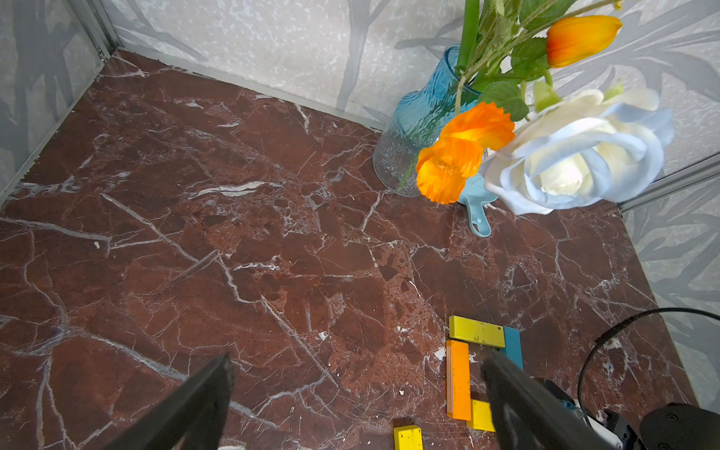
[request] Align with the orange block @ <456, 349>: left or right?
[reply] right
[request] How far must I push the gripper forward so the fingertips line up with the orange block @ <456, 349> in inches? Digits only.
[reply] 7.2
[request] Tell me whether the jaws would still fall short of the yellow bar @ <468, 330> once pushed 3 in along their axis.
[reply] Yep
[request] The teal bar @ <513, 342> sits on which side of the fingers, left or right?
[reply] right
